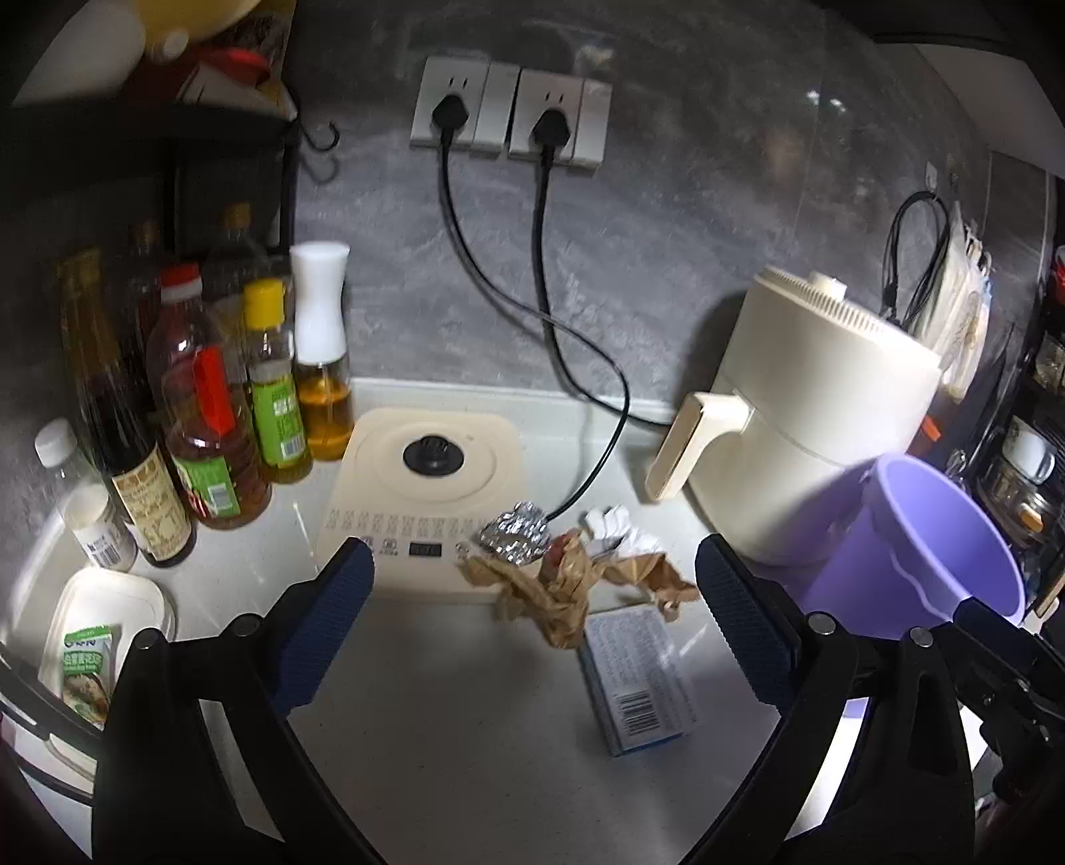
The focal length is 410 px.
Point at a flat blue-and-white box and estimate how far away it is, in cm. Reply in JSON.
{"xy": [636, 673], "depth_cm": 22.5}
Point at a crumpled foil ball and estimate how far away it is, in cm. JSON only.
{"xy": [514, 536], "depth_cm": 26.3}
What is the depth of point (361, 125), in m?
0.28
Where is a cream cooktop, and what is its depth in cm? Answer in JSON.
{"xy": [426, 493], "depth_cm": 33.3}
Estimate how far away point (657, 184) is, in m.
0.34
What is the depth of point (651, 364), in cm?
46.1
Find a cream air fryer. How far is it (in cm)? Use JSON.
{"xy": [813, 426], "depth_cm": 27.2}
